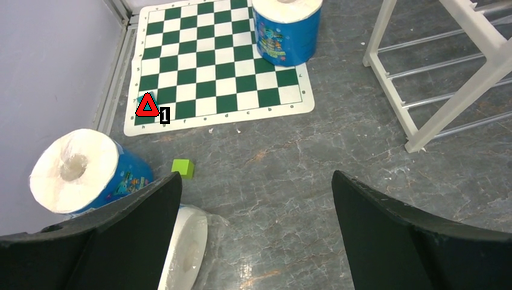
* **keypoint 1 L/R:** Left
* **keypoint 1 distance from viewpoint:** 18 inches
